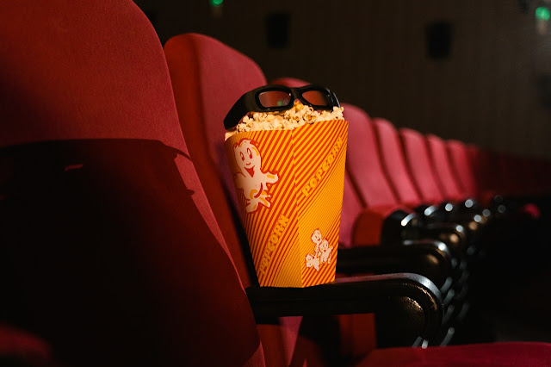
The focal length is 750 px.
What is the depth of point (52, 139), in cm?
83.5
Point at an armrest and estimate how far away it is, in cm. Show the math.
Location: (360, 301)
Endpoints: (248, 295), (442, 306)
Size in pixels = √((442 - 248)² + (306 - 295)²) = 194 px
True size ≈ 24.5 cm
Distance from the camera = focal length · true size / size in pixels = 750 · 24.5 / 194 = 94.7 cm
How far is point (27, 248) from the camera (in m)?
0.80
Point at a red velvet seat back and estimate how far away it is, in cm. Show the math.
Location: (206, 115)
Endpoints: (201, 35), (245, 285)
Size in pixels = √((245 - 201)² + (285 - 35)²) = 254 px
True size ≈ 36.9 cm
Distance from the camera = focal length · true size / size in pixels = 750 · 36.9 / 254 = 109.0 cm
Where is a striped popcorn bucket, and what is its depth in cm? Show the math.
Location: (292, 199)
Endpoints: (288, 130), (294, 285)
Size in pixels = √((294 - 288)² + (285 - 130)²) = 155 px
True size ≈ 20.0 cm
Distance from the camera = focal length · true size / size in pixels = 750 · 20.0 / 155 = 96.8 cm
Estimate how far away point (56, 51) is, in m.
0.86
